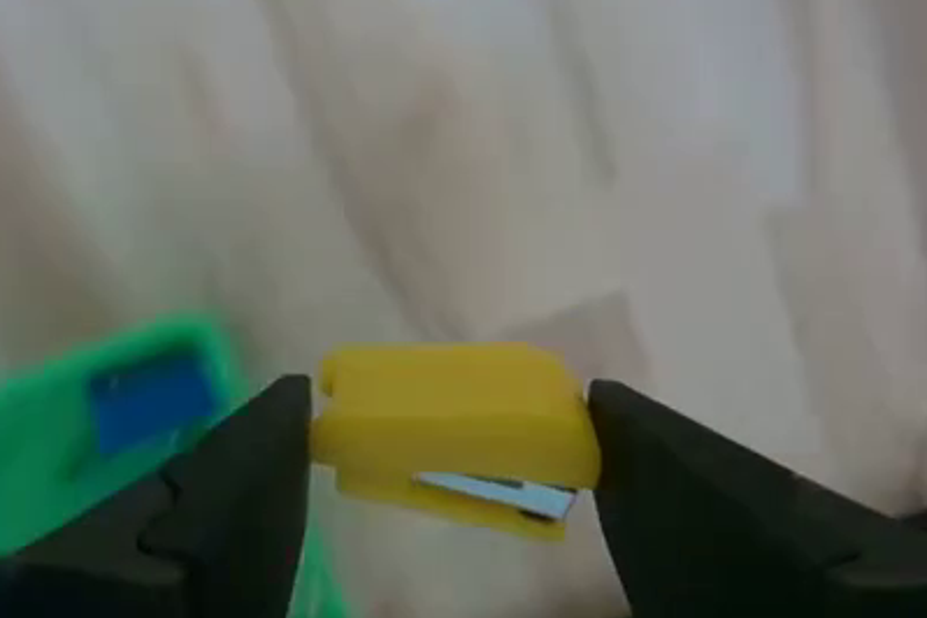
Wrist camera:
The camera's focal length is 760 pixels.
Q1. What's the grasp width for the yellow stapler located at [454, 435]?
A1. 23 mm

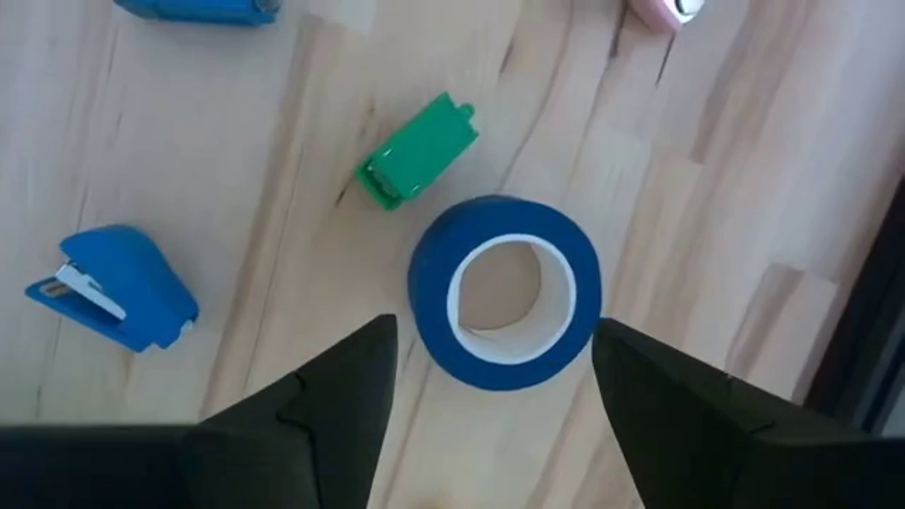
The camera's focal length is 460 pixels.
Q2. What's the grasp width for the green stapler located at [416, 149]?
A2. 17 mm

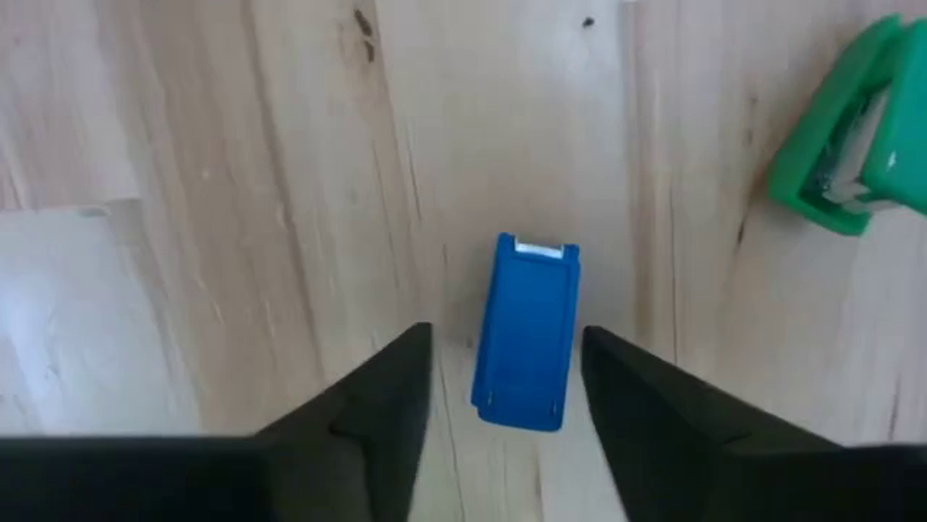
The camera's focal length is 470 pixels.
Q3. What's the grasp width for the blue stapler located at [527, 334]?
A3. 18 mm

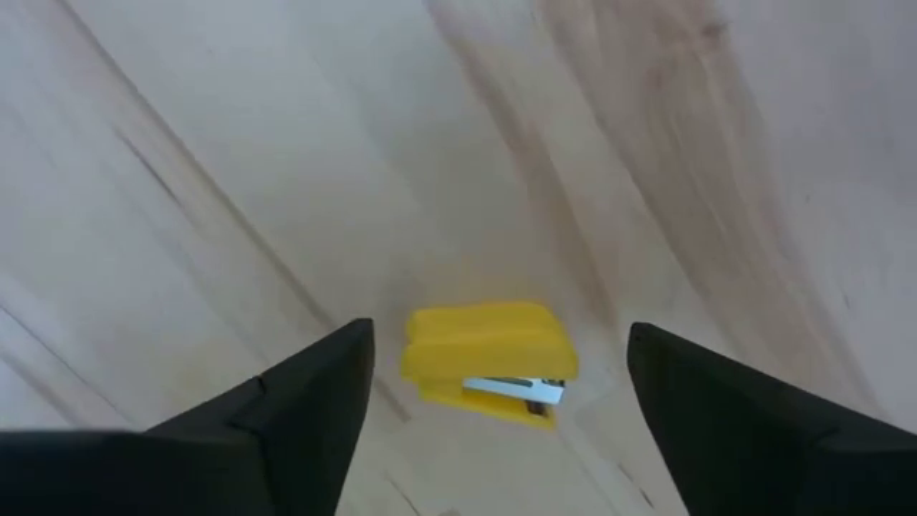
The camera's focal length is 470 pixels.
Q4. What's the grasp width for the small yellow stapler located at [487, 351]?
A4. 25 mm

